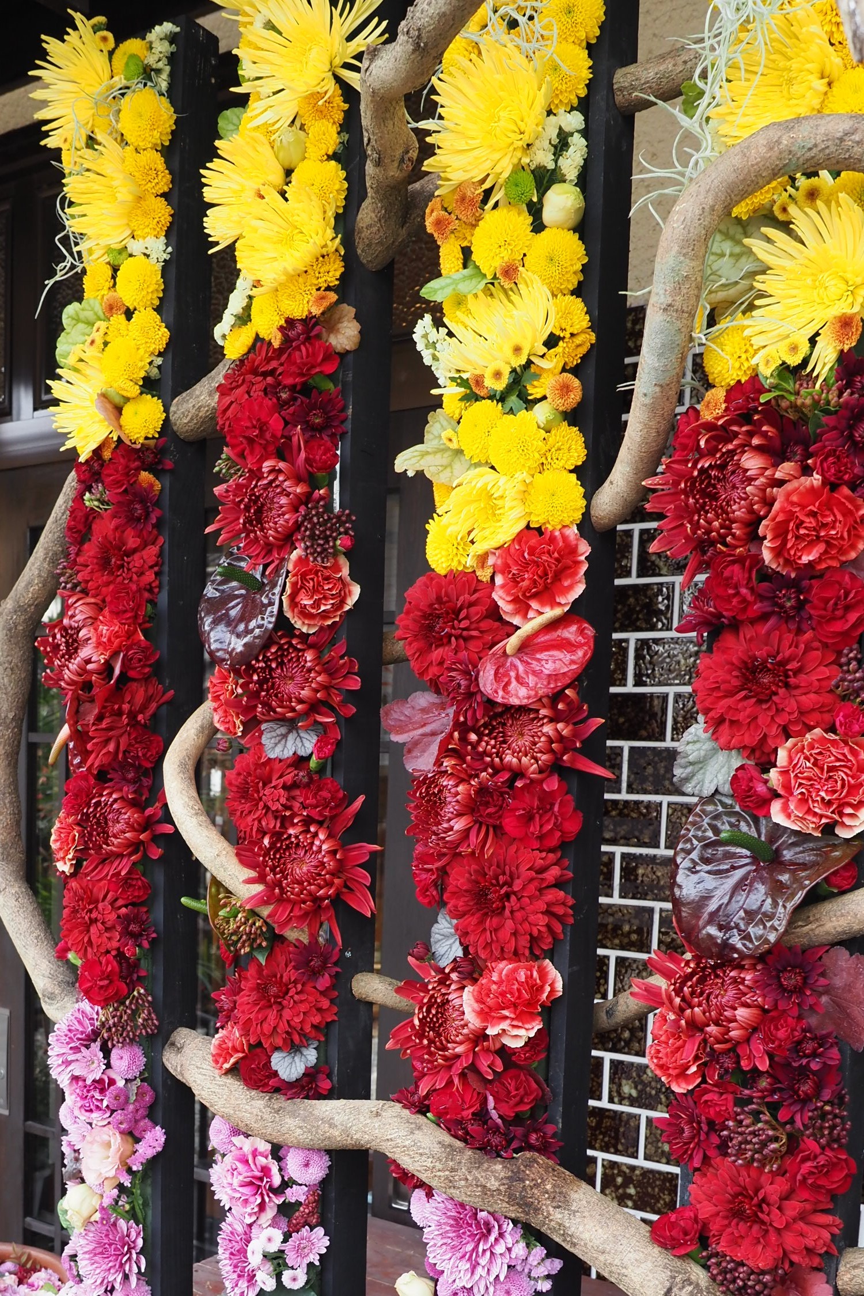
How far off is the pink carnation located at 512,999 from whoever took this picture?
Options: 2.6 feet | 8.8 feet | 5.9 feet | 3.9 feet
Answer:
3.9 feet
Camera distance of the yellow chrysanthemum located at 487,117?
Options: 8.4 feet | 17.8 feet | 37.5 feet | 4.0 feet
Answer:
4.0 feet
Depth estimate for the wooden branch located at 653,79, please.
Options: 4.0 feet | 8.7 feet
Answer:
4.0 feet
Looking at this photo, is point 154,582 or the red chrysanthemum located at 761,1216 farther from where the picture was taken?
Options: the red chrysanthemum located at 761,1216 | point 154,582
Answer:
point 154,582
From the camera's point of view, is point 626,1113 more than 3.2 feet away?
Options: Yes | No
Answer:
Yes
